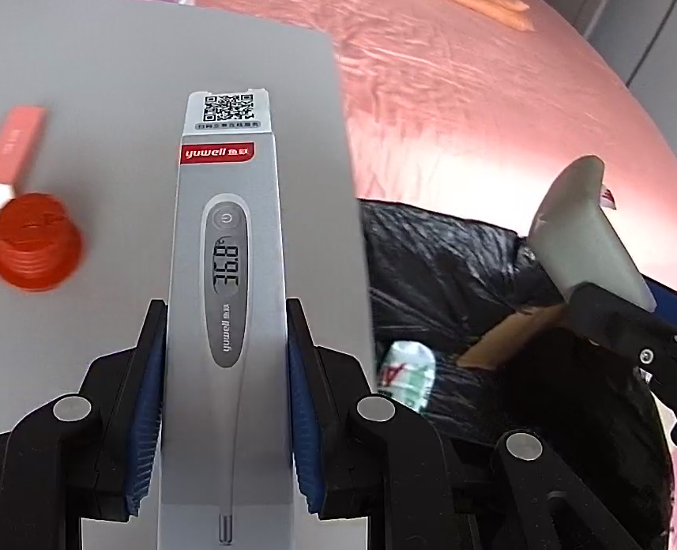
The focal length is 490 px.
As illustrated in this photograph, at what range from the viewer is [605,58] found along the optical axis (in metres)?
2.37

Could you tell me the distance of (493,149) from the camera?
0.97m

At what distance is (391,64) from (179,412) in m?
1.07

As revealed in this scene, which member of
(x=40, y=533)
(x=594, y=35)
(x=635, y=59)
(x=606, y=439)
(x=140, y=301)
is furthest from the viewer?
(x=594, y=35)

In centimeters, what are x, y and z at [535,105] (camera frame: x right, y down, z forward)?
(54.3, -42.0, 117.2)

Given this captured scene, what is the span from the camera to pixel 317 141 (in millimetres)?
320

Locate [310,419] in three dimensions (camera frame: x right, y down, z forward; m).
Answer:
(-0.004, 0.026, 0.084)

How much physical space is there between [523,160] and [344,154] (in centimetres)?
79.5

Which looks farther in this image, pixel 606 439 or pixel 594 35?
pixel 594 35

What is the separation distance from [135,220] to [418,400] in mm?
397

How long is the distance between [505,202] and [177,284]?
1.01m

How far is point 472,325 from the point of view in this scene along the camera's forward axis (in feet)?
1.85

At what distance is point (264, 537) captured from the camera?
0.284ft

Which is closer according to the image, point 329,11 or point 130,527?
point 130,527

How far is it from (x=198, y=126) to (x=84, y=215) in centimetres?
13.2

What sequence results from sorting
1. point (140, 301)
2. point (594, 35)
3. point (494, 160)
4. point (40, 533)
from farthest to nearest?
point (594, 35) → point (494, 160) → point (140, 301) → point (40, 533)

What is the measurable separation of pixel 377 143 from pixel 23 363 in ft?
2.62

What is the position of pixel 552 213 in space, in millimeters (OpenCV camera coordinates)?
(83, -20, 173)

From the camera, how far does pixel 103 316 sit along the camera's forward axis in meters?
0.20

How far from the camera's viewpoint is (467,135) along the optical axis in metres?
0.96

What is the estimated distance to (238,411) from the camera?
0.315 feet

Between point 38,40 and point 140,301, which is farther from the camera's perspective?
point 38,40

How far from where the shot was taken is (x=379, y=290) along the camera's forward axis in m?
0.51
